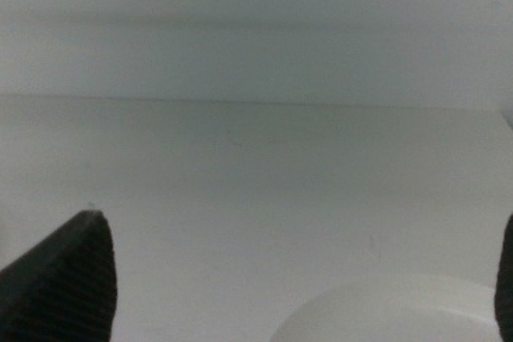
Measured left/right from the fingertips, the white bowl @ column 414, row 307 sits 3.0 inches to the right.
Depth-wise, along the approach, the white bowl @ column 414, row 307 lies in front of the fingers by 8.1 inches.
